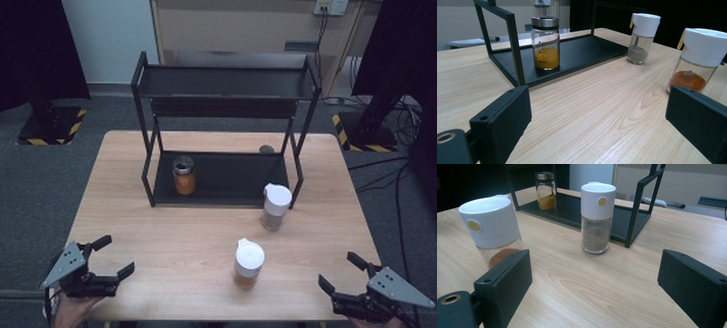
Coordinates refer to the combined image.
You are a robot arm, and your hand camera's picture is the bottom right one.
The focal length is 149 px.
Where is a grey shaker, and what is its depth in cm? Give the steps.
Location: (596, 216)
Edge pixels: (582, 216), (611, 219)
Size in pixels = sqrt((611 - 582)^2 + (219 - 216)^2) = 29 px
True size: about 5.7 cm
Depth = focal length * true size / size in pixels = 149 * 5.7 / 29 = 29.3 cm
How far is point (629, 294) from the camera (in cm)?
24.0
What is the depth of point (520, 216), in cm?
48.1
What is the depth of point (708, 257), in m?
0.323
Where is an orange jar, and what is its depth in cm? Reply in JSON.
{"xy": [491, 231], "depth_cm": 18.5}
